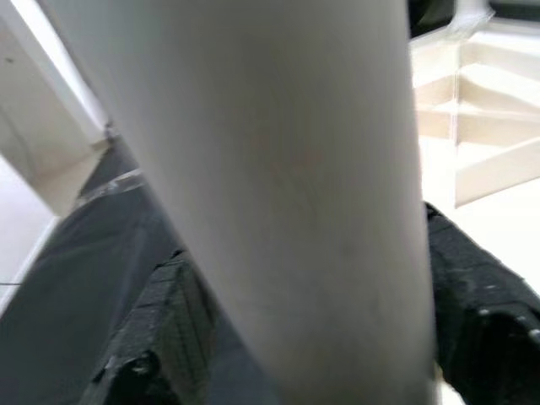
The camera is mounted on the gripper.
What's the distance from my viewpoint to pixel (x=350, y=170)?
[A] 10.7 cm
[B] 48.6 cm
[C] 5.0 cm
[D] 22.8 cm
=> C
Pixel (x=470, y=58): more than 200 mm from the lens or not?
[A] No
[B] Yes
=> B
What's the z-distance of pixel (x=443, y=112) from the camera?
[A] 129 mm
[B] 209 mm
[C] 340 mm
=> C
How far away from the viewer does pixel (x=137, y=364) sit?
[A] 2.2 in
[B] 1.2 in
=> A
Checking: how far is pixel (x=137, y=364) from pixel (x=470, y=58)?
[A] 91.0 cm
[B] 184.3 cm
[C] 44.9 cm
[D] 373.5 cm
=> C
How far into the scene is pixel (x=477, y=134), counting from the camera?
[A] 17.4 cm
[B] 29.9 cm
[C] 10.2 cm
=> B
